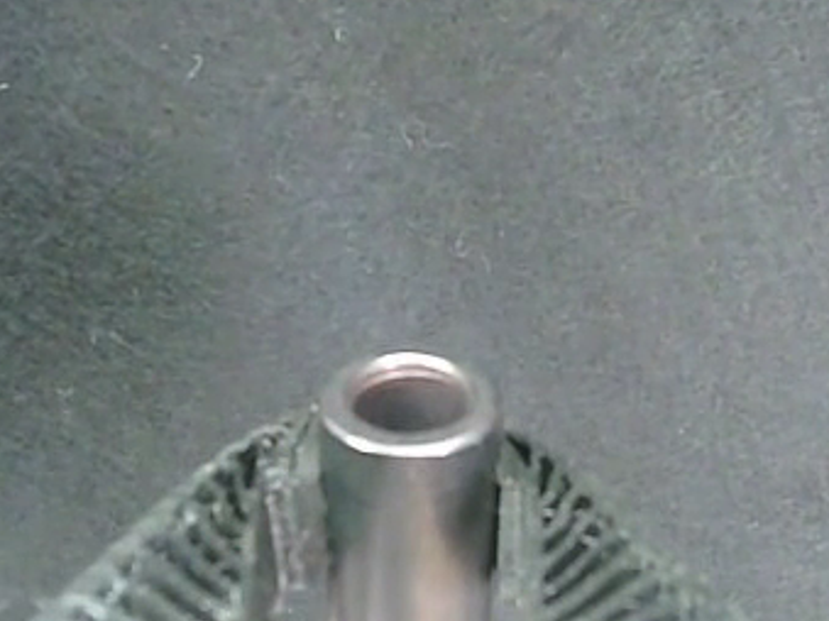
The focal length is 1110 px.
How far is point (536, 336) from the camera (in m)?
0.20
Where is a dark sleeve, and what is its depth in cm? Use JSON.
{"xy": [409, 526], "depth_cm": 11.8}
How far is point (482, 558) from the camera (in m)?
0.13
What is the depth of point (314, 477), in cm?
12.1
